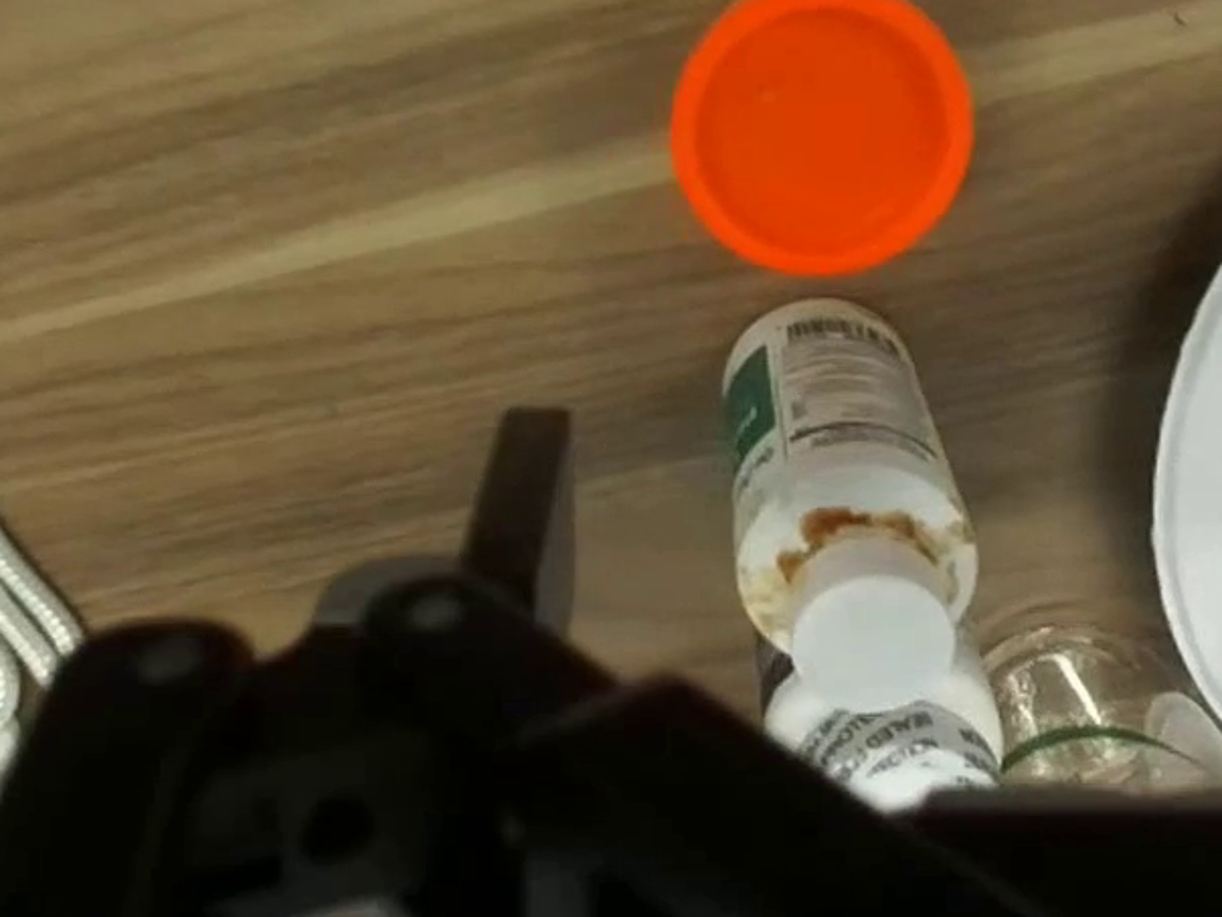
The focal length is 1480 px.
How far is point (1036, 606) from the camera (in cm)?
34.7
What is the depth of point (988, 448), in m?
0.332
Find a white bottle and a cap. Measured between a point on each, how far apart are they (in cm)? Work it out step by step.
White bottle: at (854, 539), depth ~ 24.3 cm
Cap: at (818, 110), depth ~ 25.1 cm
Offset in the image plane ~ 7.1 cm
Depth offset = 25.1 - 24.3 = 0.8 cm
Total distance = sqrt(offset in the image plane**2 + depth offset**2) = sqrt(7.1**2 + 0.8**2) = 7.1 cm
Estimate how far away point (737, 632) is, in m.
0.348
